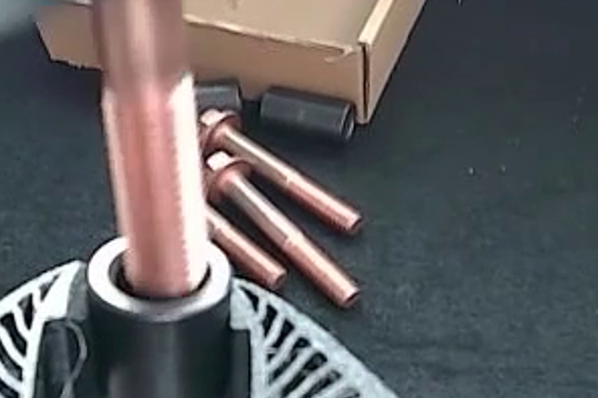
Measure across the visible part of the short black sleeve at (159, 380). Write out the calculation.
True span ≈ 1.9 cm
Endpoints: (91, 380), (231, 380)
Span in the image = 231 - 91 = 140 px
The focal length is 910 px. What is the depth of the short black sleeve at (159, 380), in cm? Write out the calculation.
Depth = focal length * true span / span in the image = 910 * 1.9 / 140 = 12.3 cm
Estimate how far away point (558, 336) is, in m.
0.301
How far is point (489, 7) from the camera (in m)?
0.433
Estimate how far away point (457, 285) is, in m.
0.324
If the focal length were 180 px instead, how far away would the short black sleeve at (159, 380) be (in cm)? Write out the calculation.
Depth = focal length * true span / span in the image = 180 * 1.9 / 140 = 2.4 cm
